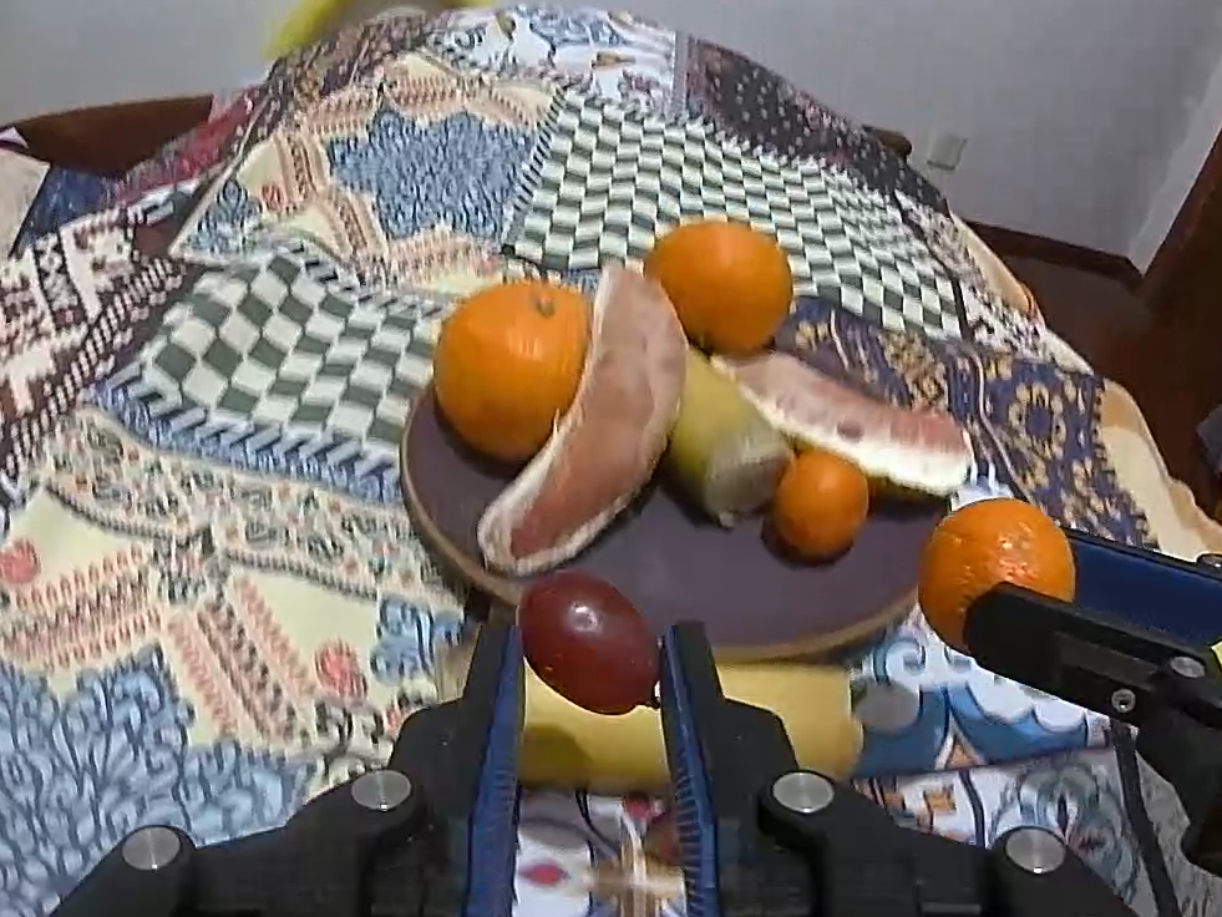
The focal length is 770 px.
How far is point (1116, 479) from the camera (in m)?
0.339
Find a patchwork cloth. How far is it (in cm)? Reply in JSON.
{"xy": [99, 522], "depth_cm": 20.2}
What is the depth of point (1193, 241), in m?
1.594
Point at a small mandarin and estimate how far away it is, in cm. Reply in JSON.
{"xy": [821, 500], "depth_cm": 23.1}
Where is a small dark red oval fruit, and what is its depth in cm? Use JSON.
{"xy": [584, 634], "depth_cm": 11.9}
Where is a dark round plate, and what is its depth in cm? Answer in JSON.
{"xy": [696, 584], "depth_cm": 23.3}
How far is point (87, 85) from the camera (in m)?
1.124
